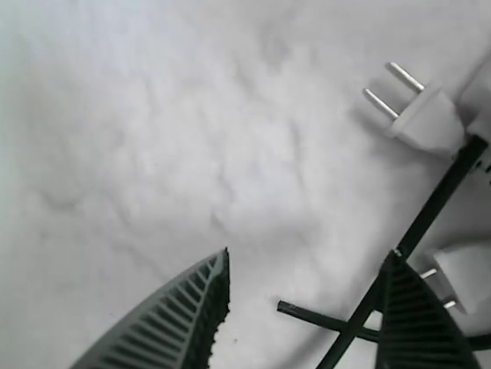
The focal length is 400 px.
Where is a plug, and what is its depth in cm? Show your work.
Pixel: (429, 125)
Endpoints: (402, 139), (430, 84)
Size in pixels = sqrt((430 - 402)^2 + (139 - 84)^2) = 62 px
Physical size ≈ 1.8 cm
Depth = focal length * physical size / size in pixels = 400 * 1.8 / 62 = 11.6 cm
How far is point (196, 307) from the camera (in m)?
0.100
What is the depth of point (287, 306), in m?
0.139
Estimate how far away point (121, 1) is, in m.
0.142
